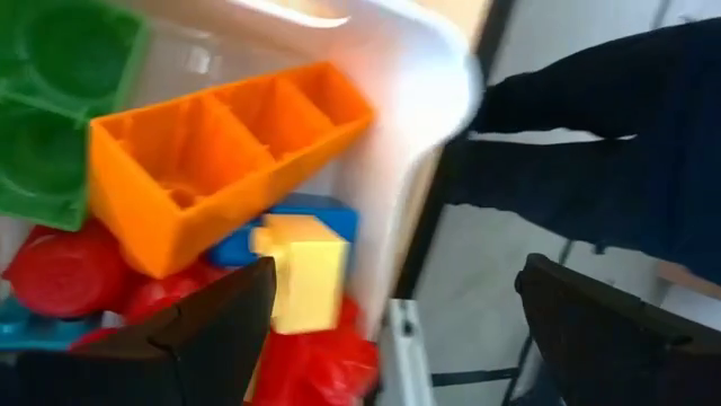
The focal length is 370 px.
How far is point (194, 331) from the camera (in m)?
0.064
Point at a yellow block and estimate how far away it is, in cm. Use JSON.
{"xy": [304, 271], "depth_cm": 11.6}
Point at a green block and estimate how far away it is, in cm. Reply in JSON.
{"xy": [51, 102], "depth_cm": 9.6}
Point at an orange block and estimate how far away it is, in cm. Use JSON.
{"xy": [225, 158], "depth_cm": 10.4}
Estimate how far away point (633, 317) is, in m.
0.068
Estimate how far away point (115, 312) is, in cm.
12.2
